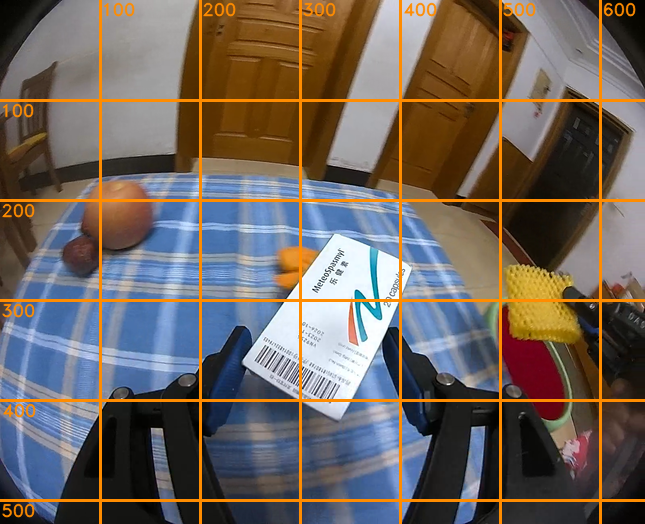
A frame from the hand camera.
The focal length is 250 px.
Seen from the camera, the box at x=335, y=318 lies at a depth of 11 centimeters.
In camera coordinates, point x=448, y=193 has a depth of 203 centimeters.
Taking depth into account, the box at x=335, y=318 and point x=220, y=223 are 19 centimeters apart.
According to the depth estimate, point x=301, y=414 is 14 centimeters from the camera.
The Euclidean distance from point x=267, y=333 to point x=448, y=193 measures 240 centimeters.
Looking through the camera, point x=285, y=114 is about 141 centimeters away.
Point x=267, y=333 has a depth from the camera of 10 centimeters.
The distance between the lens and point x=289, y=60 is 113 centimeters.
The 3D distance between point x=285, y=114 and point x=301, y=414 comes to 170 centimeters.
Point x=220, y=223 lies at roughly 25 centimeters from the camera.
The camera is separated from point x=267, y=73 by 118 centimeters.
